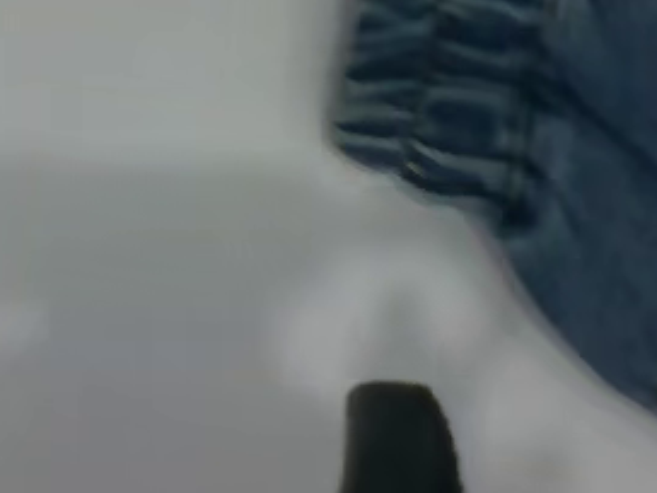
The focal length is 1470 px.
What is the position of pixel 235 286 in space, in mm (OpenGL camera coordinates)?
(-21, -9, -336)

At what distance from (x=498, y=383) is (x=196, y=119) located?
92 mm

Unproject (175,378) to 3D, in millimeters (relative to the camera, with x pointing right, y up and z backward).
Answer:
(-35, -30, -334)

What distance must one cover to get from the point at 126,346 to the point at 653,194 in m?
0.12

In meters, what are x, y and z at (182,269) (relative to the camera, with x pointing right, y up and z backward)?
(-0.033, -0.005, -0.334)

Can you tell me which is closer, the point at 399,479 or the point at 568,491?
the point at 399,479

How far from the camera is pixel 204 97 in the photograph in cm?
33.4

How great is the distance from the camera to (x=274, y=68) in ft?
1.10

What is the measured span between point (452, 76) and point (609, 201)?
4.6cm

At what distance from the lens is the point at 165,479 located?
33.3cm

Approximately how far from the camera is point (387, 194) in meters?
0.34

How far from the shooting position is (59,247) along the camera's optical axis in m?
0.33

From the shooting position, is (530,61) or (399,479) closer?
(399,479)

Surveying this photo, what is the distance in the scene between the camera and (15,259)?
0.33 metres

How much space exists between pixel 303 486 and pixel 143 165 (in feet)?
0.27

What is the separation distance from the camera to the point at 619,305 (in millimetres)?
342

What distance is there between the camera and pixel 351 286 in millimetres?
340

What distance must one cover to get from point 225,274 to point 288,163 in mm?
29

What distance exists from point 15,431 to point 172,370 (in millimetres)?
37

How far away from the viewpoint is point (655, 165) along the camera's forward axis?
0.34m
